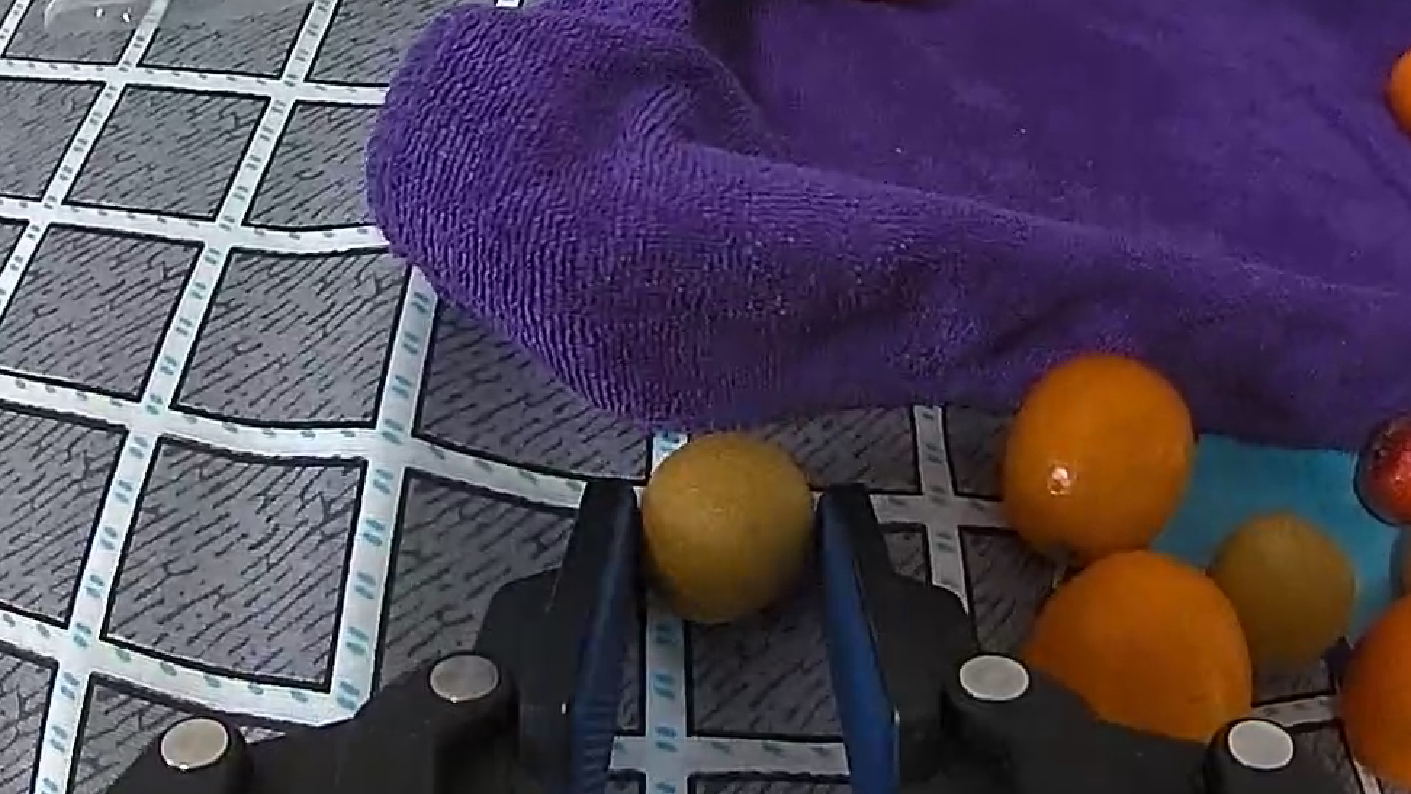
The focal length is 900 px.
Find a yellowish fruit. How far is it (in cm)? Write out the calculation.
Pixel: (723, 510)
Edges: (706, 435), (751, 613)
Span in the image = √((751 − 706)² + (613 − 435)²) = 184 px
Physical span ≈ 2.4 cm
Distance = focal length × physical span / span in the image = 900 × 2.4 / 184 = 11.7 cm
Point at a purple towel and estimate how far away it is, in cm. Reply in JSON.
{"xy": [732, 189], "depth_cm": 11.3}
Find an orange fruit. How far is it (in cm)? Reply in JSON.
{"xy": [1135, 635], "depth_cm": 10.0}
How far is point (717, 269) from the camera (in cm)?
11.4
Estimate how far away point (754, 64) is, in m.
0.189
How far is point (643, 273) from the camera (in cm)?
11.2
